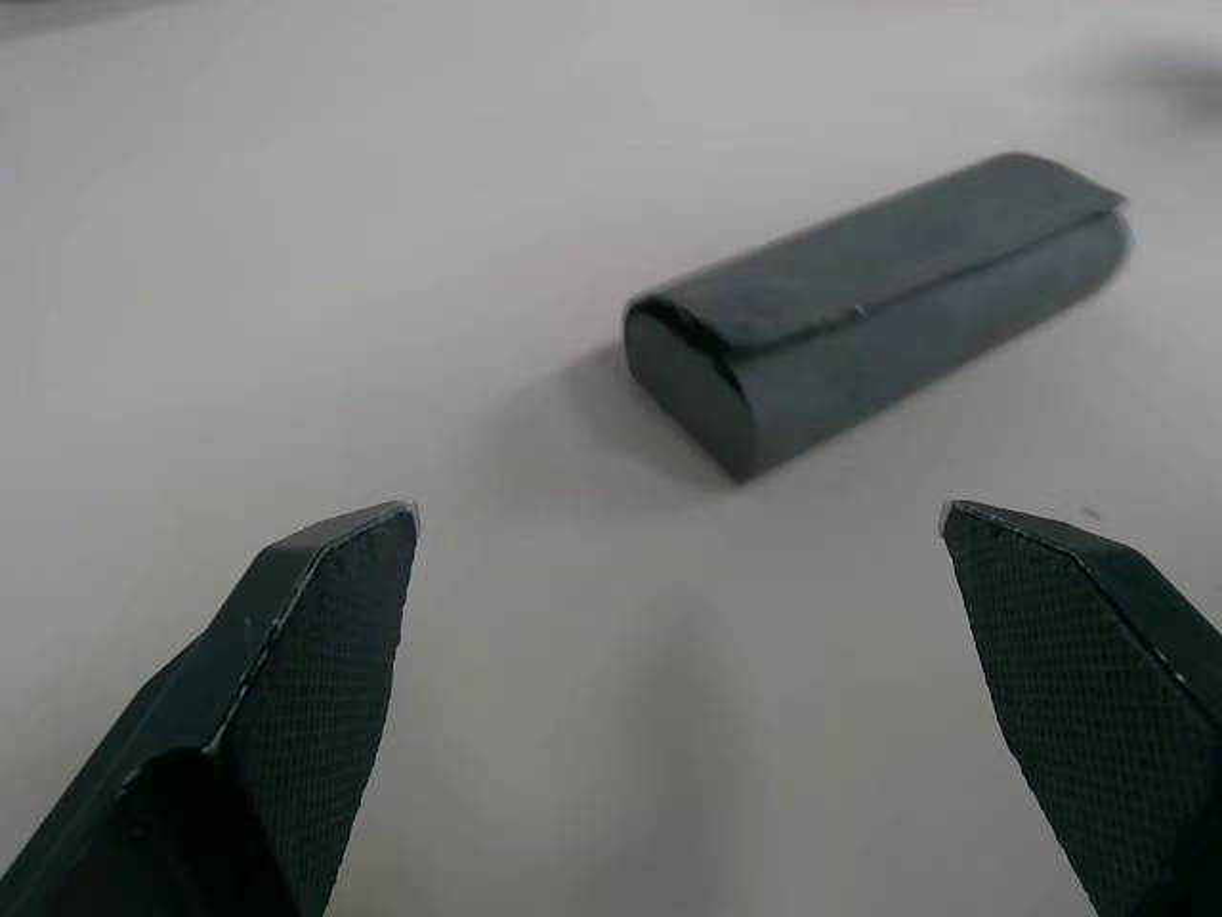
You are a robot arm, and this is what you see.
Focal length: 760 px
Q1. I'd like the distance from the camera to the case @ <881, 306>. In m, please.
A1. 0.191 m

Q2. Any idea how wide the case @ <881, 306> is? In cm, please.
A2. 5.5 cm

